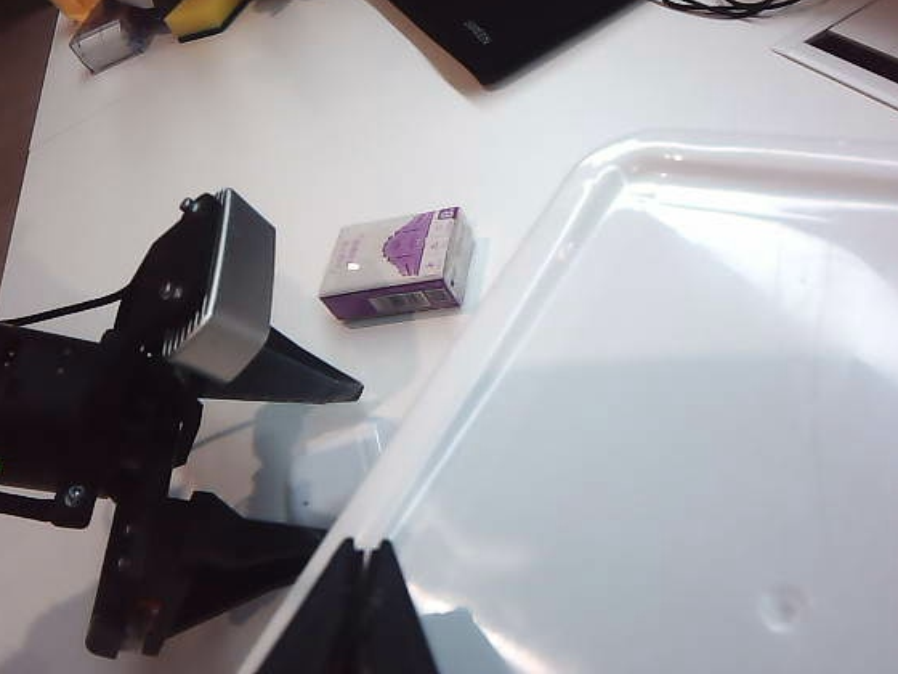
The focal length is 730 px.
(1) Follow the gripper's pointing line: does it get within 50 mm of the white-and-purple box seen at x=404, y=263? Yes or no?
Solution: No
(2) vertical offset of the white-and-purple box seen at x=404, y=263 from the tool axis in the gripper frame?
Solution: 106 mm down
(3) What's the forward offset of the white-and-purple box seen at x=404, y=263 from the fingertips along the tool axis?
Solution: 267 mm
